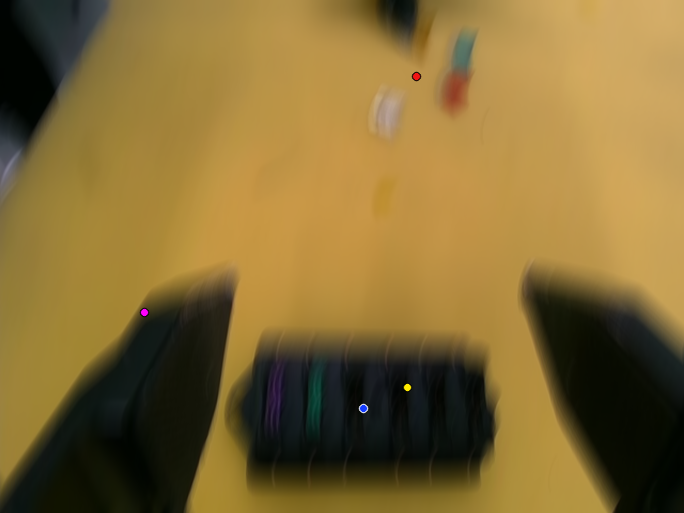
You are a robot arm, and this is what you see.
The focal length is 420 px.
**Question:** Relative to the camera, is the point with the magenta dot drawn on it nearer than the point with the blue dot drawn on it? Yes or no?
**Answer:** Yes

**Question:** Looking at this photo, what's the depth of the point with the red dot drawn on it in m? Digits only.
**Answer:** 0.288

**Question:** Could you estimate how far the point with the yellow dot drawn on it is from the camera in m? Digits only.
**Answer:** 0.162

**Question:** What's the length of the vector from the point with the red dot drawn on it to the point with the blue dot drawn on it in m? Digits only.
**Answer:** 0.228

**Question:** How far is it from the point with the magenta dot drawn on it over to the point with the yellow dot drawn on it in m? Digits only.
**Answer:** 0.114

